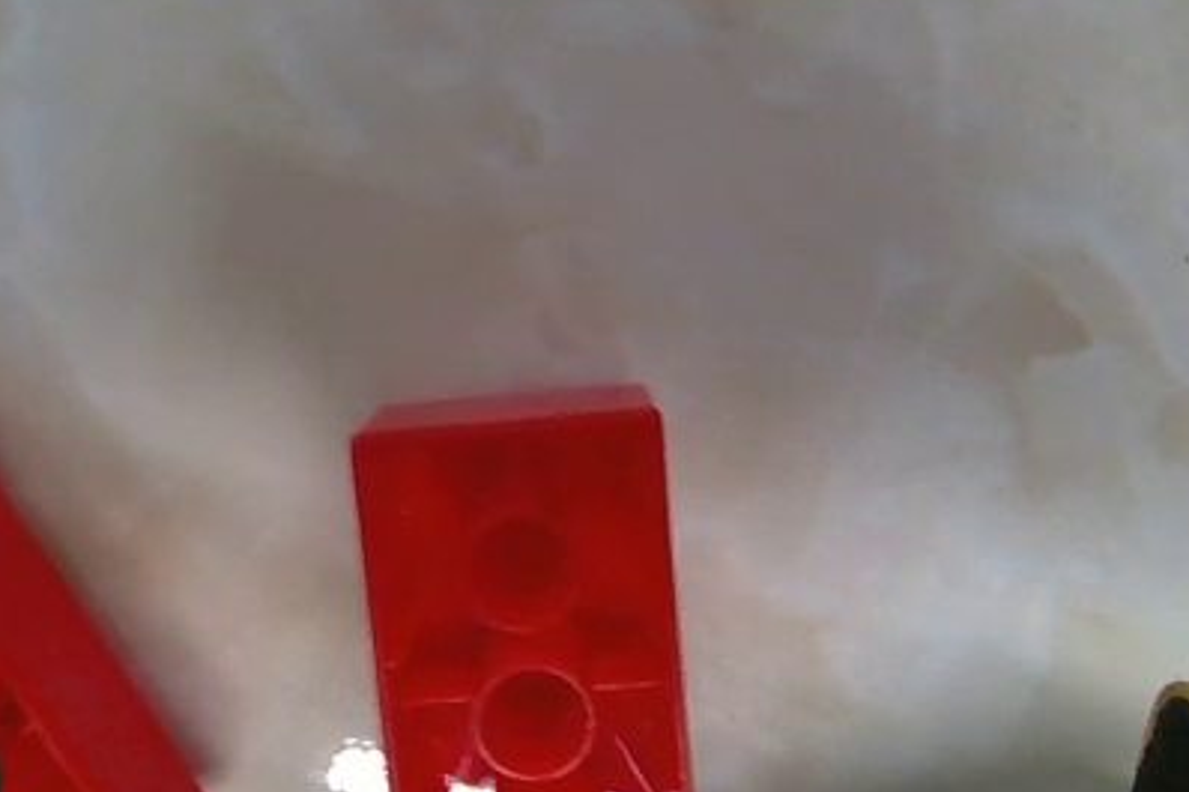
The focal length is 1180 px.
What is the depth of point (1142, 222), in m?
0.138
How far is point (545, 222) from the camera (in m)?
0.139
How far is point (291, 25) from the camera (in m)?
0.138
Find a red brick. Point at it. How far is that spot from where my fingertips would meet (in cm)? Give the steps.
Where the fingertips would meet: pixel (557, 734), depth ≈ 9.4 cm
Red brick: pixel (524, 599), depth ≈ 12.0 cm
Ahead = object depth - fingertip depth = 12.0 - 9.4 = 2.6 cm
Right of the fingertips ≈ -0.3 cm
Down from the fingertips ≈ -0.4 cm
Total distance = sqrt(ahead^2 + right^2 + down^2) = sqrt(2.6^2 + (-0.3)^2 + (-0.4)^2) = 2.6 cm
